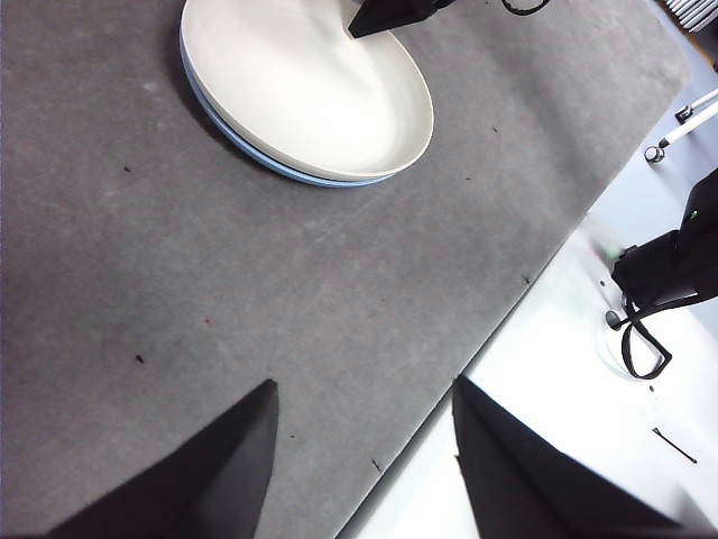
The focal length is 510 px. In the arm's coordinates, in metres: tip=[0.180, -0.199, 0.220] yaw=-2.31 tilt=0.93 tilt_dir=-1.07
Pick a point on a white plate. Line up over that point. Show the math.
White plate: at (302, 78)
Spot straight below the gripper: (225, 481)
Error right in the picture ≈ 0.018 m
Error up in the picture ≈ 0.303 m
Picture right, in the arm's axes = (cos(yaw), sin(yaw)) = (cos(-2.31), sin(-2.31)) = (-0.674, -0.739)
Picture up, in the arm's axes = (-sin(yaw), cos(yaw)) = (0.739, -0.674)
Move = error right × picture right + error up × picture up = 0.018 × (-0.674, -0.739) + 0.303 × (0.739, -0.674) = (0.212, -0.218) m
Goal = tip + move = (0.180, -0.199) + (0.212, -0.218) = (0.392, -0.417) m
Distance to move = √(0.212² + (-0.218)²) = 0.304 m
Lined up to begin with (within 0.02 m)? 0.304 ≥ 0.02, so no
